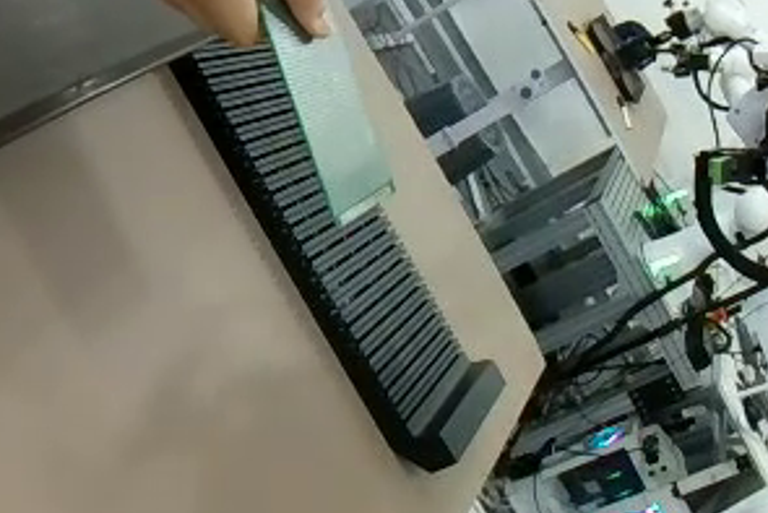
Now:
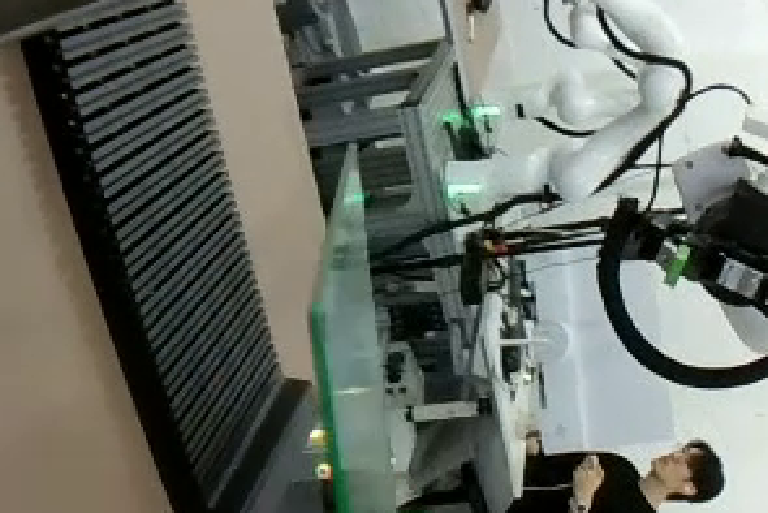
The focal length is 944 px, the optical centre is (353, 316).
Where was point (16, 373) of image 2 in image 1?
[247, 332]
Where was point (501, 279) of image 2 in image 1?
[727, 341]
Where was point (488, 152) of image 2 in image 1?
[682, 228]
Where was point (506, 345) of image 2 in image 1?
[745, 396]
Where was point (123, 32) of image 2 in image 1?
[278, 124]
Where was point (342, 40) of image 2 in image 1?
[530, 174]
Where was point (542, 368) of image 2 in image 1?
out of view
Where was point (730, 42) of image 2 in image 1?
out of view
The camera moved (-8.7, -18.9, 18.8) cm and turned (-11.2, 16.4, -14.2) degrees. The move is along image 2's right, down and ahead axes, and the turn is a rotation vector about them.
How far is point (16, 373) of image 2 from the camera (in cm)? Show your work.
In image 1: (247, 332)
Lens distortion: too large to triangulate
Depth by eye ≈ 44.4 cm
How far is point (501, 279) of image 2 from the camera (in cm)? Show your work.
In image 1: (727, 341)
Lens distortion: too large to triangulate
Depth by eye ≈ 263.3 cm
